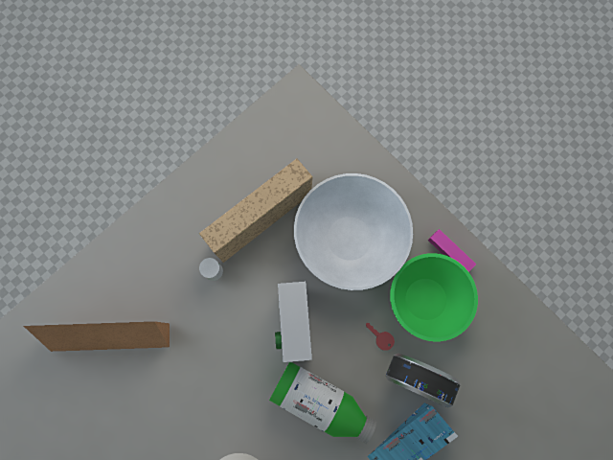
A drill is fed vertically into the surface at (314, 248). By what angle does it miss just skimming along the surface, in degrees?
45°
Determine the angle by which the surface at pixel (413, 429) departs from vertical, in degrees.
69°
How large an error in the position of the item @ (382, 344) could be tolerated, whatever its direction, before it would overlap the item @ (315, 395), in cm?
7.3 cm
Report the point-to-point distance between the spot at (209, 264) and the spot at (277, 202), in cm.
12.2 cm
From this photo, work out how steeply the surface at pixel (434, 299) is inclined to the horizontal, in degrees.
0°
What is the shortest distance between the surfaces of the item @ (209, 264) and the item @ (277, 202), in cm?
0.4 cm
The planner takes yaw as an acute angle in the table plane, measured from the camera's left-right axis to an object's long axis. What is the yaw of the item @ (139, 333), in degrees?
2°
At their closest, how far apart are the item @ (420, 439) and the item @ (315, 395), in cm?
2.2 cm
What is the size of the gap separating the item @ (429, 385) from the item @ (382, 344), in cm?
1.8 cm
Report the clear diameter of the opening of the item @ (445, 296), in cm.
10.1 cm
